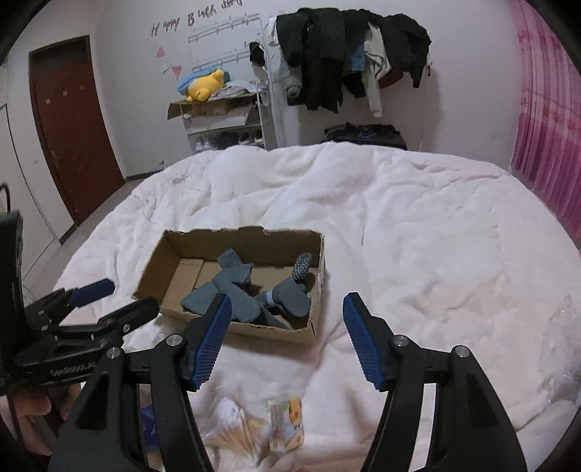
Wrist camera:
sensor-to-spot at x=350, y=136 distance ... 159 centimetres.
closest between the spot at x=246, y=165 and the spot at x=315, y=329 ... The spot at x=315, y=329.
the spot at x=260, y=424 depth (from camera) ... 19 centimetres.
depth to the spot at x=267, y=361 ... 23 centimetres.
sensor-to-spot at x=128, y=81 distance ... 171 centimetres.
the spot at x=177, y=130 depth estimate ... 213 centimetres.
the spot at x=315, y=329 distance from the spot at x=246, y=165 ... 53 centimetres.
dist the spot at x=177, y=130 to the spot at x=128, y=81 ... 107 centimetres.
